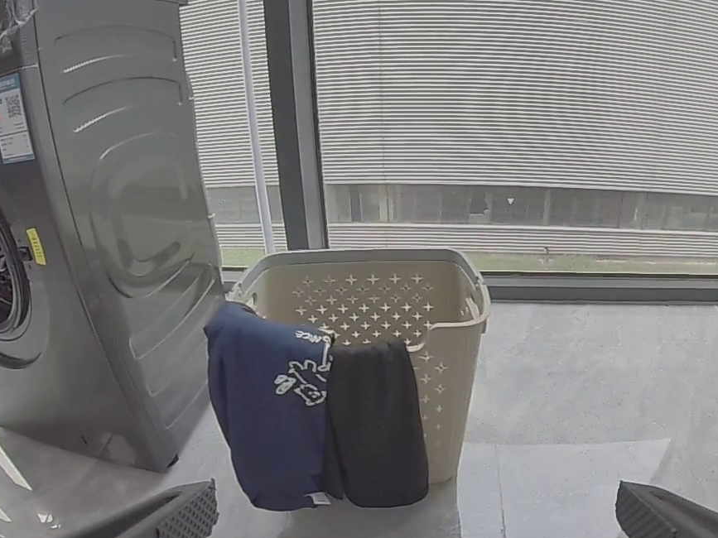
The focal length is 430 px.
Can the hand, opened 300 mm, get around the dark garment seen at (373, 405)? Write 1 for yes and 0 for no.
1
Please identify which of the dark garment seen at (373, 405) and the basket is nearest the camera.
The dark garment.
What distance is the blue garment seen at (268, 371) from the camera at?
520 mm.
